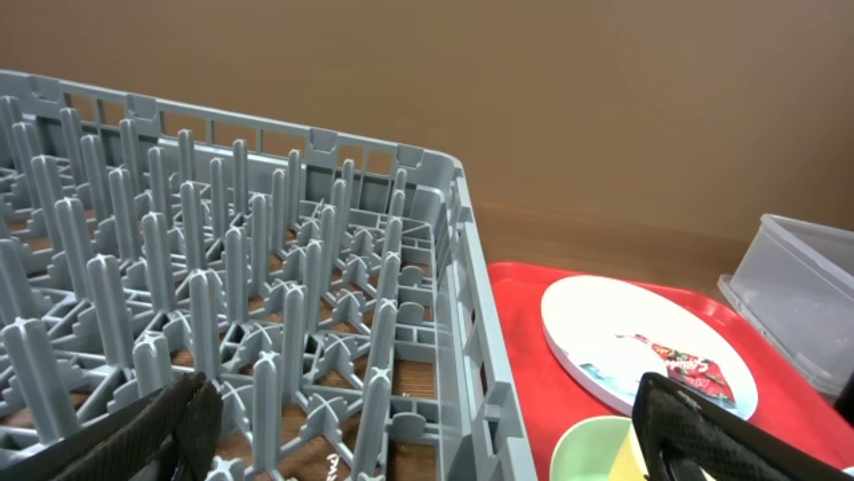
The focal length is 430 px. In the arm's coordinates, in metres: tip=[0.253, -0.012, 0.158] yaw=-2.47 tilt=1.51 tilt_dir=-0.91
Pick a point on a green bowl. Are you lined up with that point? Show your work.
Green bowl: pixel (591, 441)
Spot straight below the gripper: below the image
Gap right in the image: about 0.132 m
Gap up in the image: about 0.105 m
Image right, in the arm's axes = (cos(yaw), sin(yaw)) = (cos(-2.47), sin(-2.47)) = (-0.783, -0.622)
Image up, in the arm's axes = (-sin(yaw), cos(yaw)) = (0.622, -0.783)
Move = gap right * image right + gap up * image up = 0.132 * (-0.783, -0.622) + 0.105 * (0.622, -0.783) = (-0.038, -0.164) m
Goal = tip + move = (0.253, -0.012) + (-0.038, -0.164) = (0.215, -0.176) m
Length of the move = sqrt((-0.038)^2 + (-0.164)^2) = 0.168 m
Lined up (within 0.02 m)? 0.168 >= 0.02, so no
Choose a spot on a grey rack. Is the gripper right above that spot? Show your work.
Grey rack: pixel (184, 253)
Spot straight below the gripper: below the image
Gap right in the image: about -0.183 m
Gap up in the image: about 0.252 m
Image right, in the arm's axes = (cos(yaw), sin(yaw)) = (cos(-2.47), sin(-2.47)) = (-0.783, -0.622)
Image up, in the arm's axes = (-sin(yaw), cos(yaw)) = (0.622, -0.783)
Move = gap right * image right + gap up * image up = -0.183 * (-0.783, -0.622) + 0.252 * (0.622, -0.783) = (0.300, -0.083) m
Goal = tip + move = (0.253, -0.012) + (0.300, -0.083) = (0.553, -0.095) m
Length of the move = sqrt(0.300^2 + (-0.083)^2) = 0.311 m
Lined up (within 0.02 m)? 0.311 >= 0.02, so no
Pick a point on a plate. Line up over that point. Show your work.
Plate: pixel (618, 329)
Spot straight below the gripper: below the image
Gap right in the image: about 0.217 m
Gap up in the image: about 0.252 m
Image right, in the arm's axes = (cos(yaw), sin(yaw)) = (cos(-2.47), sin(-2.47)) = (-0.783, -0.622)
Image up, in the arm's axes = (-sin(yaw), cos(yaw)) = (0.622, -0.783)
Move = gap right * image right + gap up * image up = 0.217 * (-0.783, -0.622) + 0.252 * (0.622, -0.783) = (-0.013, -0.332) m
Goal = tip + move = (0.253, -0.012) + (-0.013, -0.332) = (0.240, -0.344) m
Length of the move = sqrt((-0.013)^2 + (-0.332)^2) = 0.332 m
Already lined up (within 0.02 m)? 0.332 >= 0.02, so no
